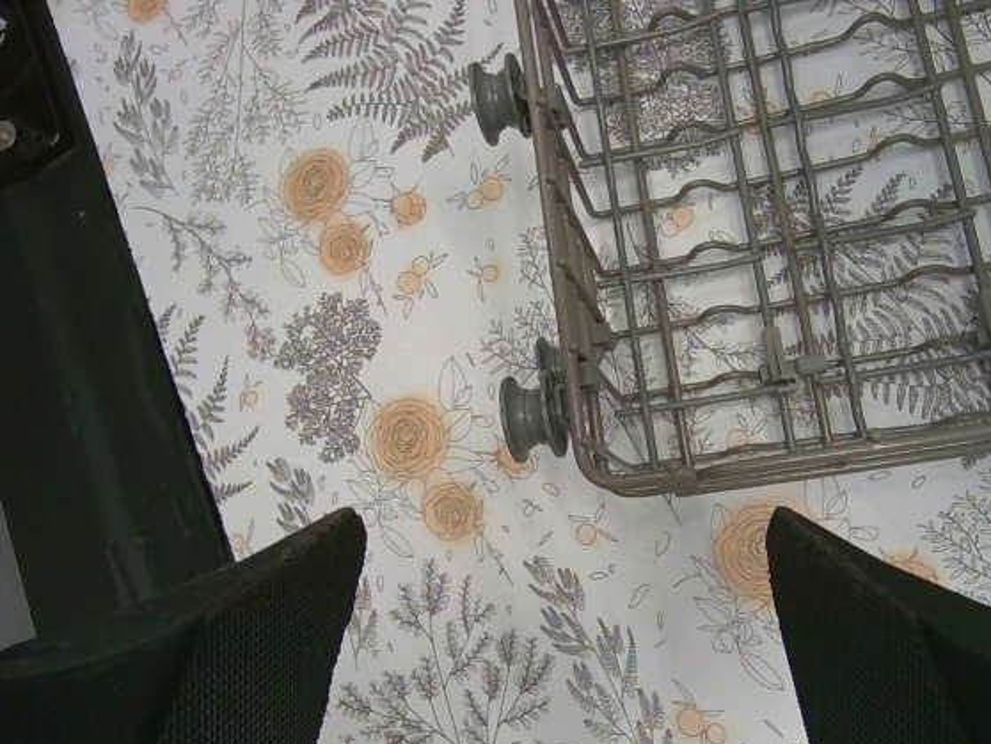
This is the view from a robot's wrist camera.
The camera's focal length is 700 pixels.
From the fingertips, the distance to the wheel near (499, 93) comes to 174 millimeters.
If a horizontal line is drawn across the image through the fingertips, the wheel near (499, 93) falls above it.
